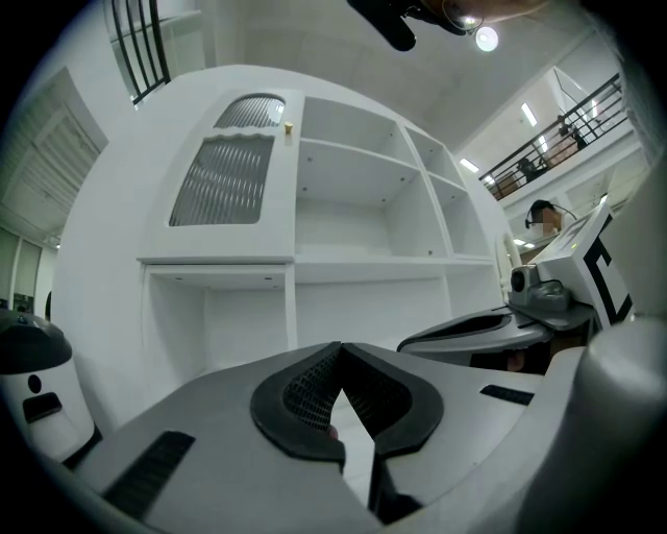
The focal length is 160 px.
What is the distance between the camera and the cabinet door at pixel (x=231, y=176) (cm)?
25.5 cm
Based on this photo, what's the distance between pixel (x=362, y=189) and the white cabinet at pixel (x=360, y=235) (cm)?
16.9 cm
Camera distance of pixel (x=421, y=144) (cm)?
59.6 cm
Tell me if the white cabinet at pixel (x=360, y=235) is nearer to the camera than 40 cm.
no
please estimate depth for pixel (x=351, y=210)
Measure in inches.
23.7 in
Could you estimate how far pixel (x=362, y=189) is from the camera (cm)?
53.2 cm
